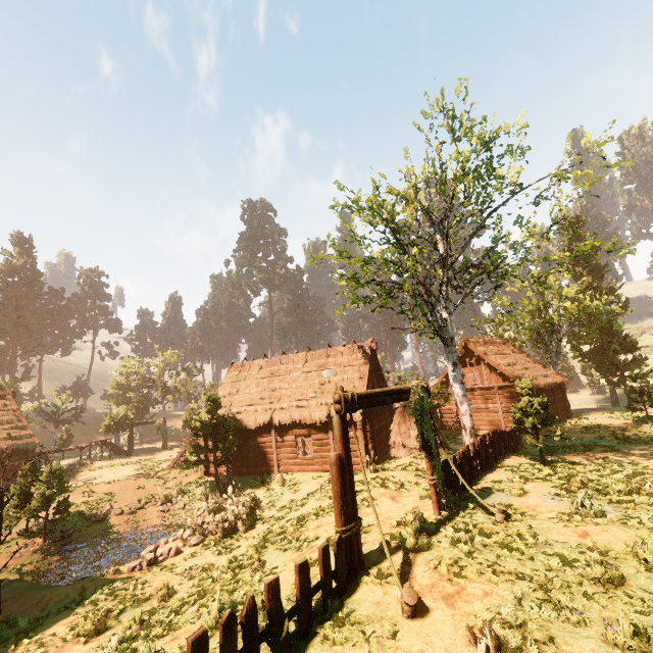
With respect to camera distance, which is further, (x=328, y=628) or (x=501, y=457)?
(x=501, y=457)

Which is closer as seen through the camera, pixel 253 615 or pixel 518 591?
pixel 253 615

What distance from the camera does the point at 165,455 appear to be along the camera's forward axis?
112 ft

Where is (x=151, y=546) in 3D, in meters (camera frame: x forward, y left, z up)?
(14.08, 7.54, -9.48)

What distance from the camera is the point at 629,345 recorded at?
106 feet

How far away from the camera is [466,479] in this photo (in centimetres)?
1125

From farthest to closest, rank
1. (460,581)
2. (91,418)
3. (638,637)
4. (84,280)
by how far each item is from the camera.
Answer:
(84,280) → (91,418) → (460,581) → (638,637)

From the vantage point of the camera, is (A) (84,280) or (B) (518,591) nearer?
(B) (518,591)

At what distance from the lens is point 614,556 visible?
6.11 meters

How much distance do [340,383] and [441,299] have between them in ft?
28.5

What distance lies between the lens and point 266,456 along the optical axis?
69.7ft

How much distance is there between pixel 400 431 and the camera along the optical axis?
18.8 meters

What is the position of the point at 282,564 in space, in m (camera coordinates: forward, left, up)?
(8.31, 1.13, -6.07)

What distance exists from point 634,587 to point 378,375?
20.1 metres

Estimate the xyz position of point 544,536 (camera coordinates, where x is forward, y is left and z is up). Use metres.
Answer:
(7.10, -4.74, -4.56)

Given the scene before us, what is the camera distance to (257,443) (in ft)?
71.0

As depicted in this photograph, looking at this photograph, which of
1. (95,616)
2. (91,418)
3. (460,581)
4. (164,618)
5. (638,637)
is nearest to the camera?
(638,637)

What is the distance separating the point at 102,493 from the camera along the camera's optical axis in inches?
858

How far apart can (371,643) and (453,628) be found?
1254 millimetres

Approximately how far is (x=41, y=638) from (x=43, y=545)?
9.32 m

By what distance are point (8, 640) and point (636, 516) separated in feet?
51.9

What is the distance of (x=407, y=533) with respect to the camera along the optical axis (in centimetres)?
761

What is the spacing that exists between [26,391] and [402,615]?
316 ft
